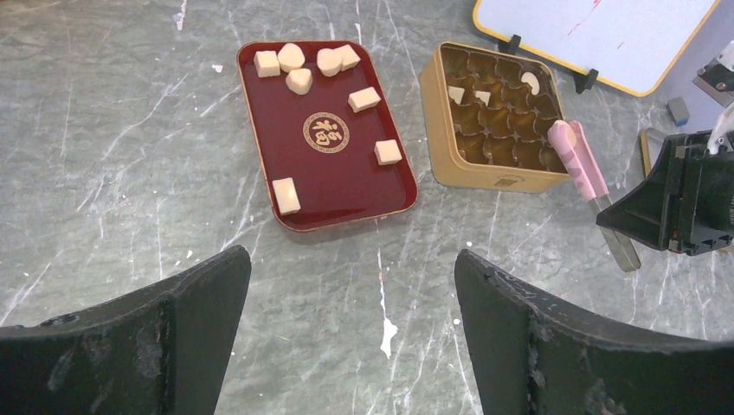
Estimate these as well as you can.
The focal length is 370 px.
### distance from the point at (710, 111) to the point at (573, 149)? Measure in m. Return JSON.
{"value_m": 0.475}

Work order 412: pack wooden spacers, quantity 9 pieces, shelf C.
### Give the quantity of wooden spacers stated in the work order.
9 pieces

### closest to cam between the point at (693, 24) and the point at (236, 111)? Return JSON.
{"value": "point at (236, 111)"}

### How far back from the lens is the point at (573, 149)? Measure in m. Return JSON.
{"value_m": 0.423}

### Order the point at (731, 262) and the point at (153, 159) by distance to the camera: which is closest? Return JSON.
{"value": "point at (153, 159)"}

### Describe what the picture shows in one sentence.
A robot gripper on the right holds a pink-ended tool beside a tan divided box, with a dark red tray of small pale pieces on a grey marbled surface.

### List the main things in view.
Red tray, small pale pieces, divided box, pink-tipped tool, white board, black grippers, marbled grey surface

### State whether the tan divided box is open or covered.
Open

